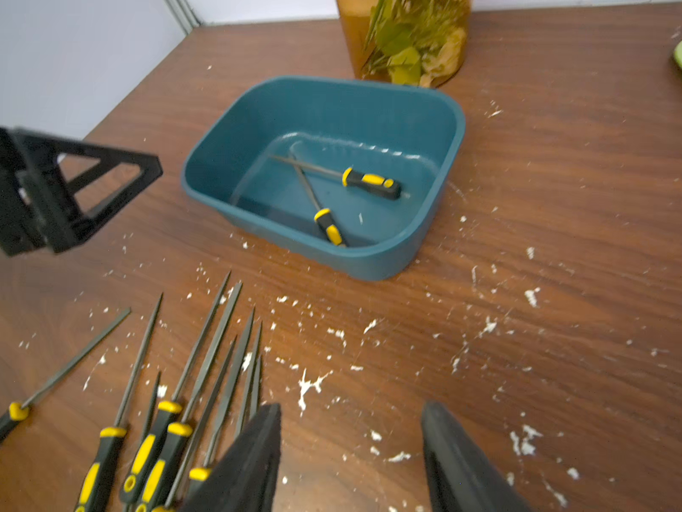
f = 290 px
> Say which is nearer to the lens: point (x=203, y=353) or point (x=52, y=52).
Point (x=203, y=353) is nearer the lens.
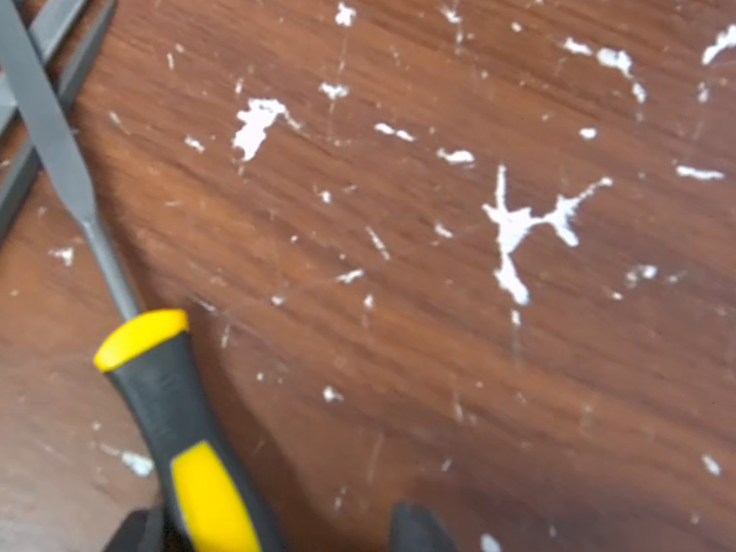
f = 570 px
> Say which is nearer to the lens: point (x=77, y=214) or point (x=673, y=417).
Point (x=77, y=214) is nearer the lens.
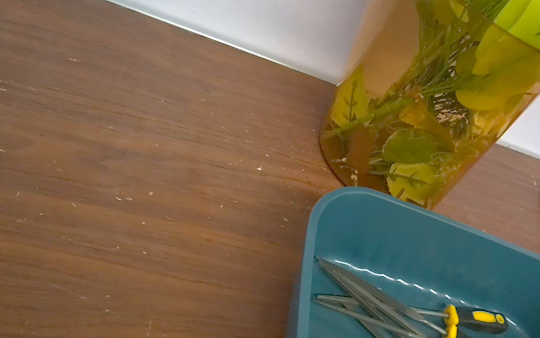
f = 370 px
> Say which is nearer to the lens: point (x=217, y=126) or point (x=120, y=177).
Point (x=120, y=177) is nearer the lens.
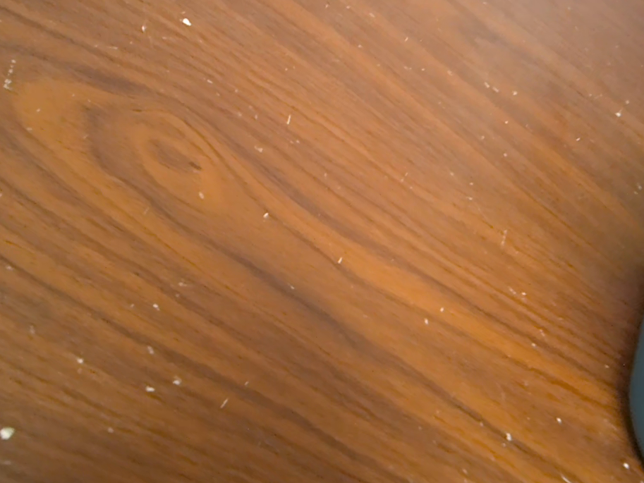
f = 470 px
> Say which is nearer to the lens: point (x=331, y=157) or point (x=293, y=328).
Point (x=293, y=328) is nearer the lens.
